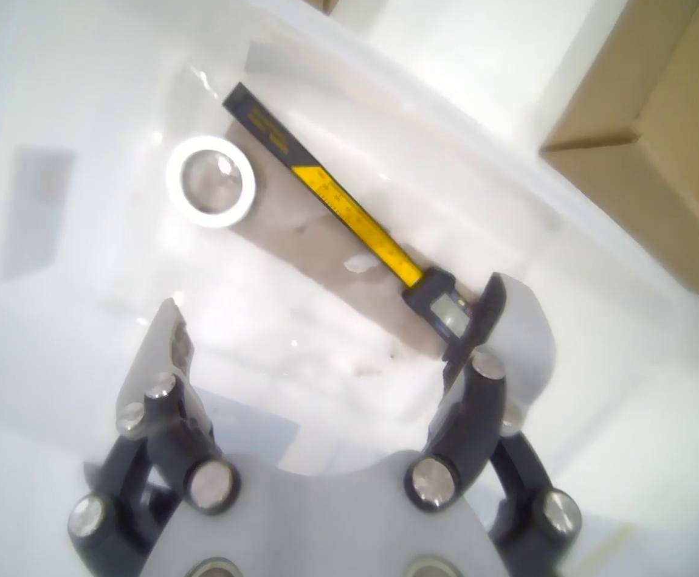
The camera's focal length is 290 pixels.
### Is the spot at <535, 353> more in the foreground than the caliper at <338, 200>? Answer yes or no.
yes

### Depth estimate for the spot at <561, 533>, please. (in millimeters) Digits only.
60

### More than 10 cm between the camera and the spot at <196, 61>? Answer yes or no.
yes

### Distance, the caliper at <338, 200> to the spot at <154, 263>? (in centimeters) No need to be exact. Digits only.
13

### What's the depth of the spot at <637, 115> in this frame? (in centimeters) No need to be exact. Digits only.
13

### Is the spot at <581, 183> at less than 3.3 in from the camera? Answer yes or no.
no

